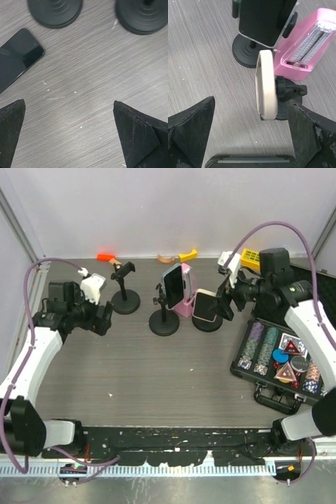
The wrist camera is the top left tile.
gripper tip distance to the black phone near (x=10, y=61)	21 cm
